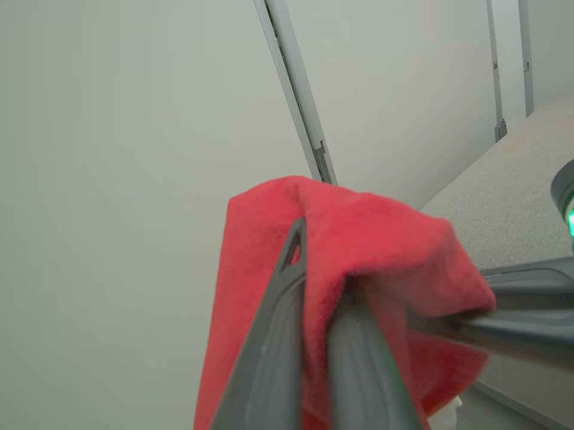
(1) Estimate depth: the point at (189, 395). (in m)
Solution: 0.628 meters.
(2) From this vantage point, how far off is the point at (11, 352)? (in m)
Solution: 0.464 meters.
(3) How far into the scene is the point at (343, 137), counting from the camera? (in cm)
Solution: 76.9 centimeters.
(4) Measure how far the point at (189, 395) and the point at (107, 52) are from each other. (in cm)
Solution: 65.6 centimeters.
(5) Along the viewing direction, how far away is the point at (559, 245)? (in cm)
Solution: 33.2 centimeters.
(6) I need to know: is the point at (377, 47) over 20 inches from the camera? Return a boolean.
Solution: True
